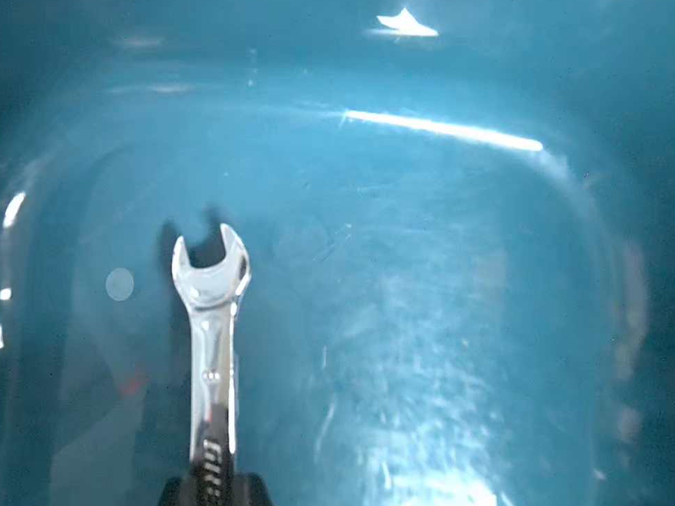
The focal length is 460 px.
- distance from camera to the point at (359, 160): 10 cm
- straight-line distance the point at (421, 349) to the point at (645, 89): 6 cm
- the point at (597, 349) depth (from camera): 11 cm
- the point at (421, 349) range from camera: 11 cm
